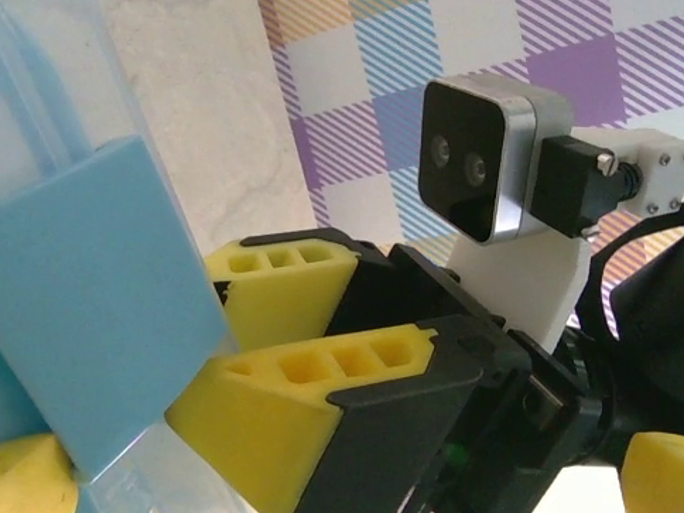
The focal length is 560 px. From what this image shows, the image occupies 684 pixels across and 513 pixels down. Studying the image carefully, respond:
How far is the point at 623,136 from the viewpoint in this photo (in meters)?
0.156

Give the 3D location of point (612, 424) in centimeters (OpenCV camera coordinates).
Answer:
(9.0, 5.6, 18.4)

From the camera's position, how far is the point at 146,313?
101 mm

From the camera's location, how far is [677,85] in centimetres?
55.4

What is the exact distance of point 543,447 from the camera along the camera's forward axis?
143mm

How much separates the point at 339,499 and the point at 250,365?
0.036 metres

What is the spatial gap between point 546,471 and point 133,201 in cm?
12.3

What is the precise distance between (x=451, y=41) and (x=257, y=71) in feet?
0.716

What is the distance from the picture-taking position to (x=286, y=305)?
171mm

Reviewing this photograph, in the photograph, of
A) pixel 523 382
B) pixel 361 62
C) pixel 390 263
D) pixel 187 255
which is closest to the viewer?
pixel 187 255

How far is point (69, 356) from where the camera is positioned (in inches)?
3.51

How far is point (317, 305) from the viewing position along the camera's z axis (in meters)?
0.178

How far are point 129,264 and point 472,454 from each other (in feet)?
0.359

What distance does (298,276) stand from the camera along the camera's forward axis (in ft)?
0.557

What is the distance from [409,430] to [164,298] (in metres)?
0.060

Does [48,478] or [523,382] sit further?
[523,382]

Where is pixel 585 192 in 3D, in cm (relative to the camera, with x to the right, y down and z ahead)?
(6.3, -1.6, 14.2)

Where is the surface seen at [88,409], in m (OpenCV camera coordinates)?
(-0.042, 0.025, 0.092)

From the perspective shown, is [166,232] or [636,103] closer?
[166,232]

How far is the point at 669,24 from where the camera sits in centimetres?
54.3

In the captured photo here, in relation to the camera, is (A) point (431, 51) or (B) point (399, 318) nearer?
(B) point (399, 318)

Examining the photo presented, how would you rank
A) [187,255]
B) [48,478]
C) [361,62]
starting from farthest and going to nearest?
[361,62], [187,255], [48,478]

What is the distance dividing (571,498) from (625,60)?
504mm
